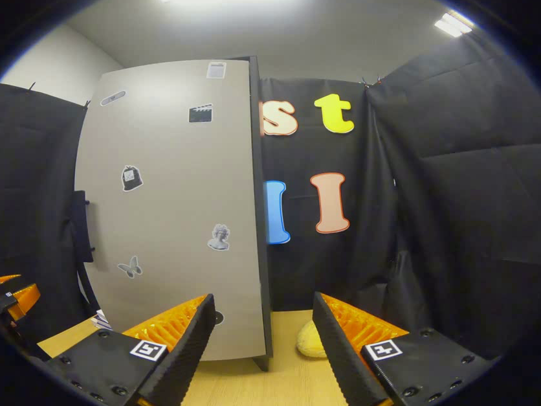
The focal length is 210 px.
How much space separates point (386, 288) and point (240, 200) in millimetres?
876

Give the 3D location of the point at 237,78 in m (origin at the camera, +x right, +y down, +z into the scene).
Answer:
(-0.066, -0.299, 0.357)

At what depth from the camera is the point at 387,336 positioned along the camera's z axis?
0.073 metres

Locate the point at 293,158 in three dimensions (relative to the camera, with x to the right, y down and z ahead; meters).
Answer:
(0.104, -0.225, 0.906)

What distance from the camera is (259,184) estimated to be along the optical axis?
36.0 centimetres

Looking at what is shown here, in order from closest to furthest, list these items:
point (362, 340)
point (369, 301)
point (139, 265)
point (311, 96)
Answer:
point (362, 340)
point (139, 265)
point (369, 301)
point (311, 96)

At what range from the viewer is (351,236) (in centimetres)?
89.0

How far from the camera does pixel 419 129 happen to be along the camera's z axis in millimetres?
620

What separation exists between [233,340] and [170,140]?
1.584 feet

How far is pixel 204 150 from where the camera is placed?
345 mm

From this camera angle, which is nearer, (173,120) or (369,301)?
(173,120)

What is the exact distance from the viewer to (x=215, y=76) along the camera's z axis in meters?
0.344

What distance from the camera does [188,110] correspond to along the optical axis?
34.3cm

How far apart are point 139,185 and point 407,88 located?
42.27 inches

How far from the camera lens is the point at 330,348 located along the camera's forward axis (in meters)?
0.088

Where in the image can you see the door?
[173, 217]

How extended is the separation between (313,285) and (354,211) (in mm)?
431

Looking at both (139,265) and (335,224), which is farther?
(335,224)
